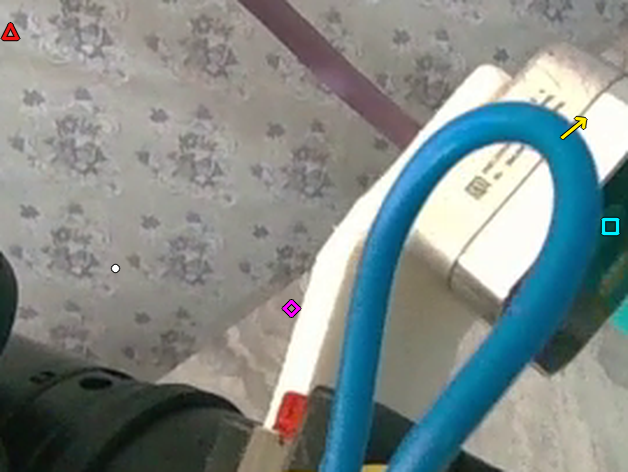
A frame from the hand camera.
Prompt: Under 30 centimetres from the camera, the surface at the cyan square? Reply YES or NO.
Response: YES.

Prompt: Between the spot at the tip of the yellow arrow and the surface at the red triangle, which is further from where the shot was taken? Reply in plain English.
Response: That's the surface at the red triangle.

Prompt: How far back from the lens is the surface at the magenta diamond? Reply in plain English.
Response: Roughly 65.1 centimetres from the viewpoint.

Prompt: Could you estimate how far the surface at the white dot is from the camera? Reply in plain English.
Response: I'd say 69.4 centimetres.

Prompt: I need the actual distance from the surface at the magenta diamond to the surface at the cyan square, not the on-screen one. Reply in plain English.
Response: Approximately 51.1 centimetres.

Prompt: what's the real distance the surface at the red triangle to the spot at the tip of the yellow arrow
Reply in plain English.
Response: roughly 51.6 centimetres

